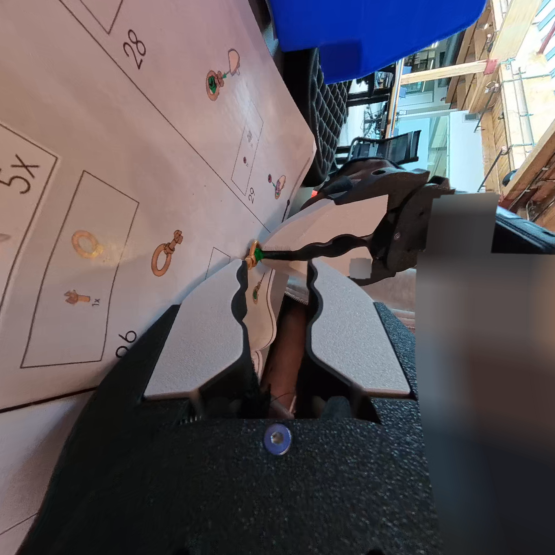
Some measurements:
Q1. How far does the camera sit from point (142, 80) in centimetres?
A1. 8 centimetres

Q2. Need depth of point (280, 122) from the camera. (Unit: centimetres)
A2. 18 centimetres

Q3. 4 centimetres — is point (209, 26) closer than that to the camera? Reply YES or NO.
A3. NO

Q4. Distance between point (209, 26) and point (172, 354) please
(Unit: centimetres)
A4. 14 centimetres

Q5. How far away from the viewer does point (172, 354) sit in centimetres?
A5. 7 centimetres

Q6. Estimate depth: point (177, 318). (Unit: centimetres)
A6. 9 centimetres

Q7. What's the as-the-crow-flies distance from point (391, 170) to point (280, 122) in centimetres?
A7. 9 centimetres

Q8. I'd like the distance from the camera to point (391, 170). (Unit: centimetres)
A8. 15 centimetres

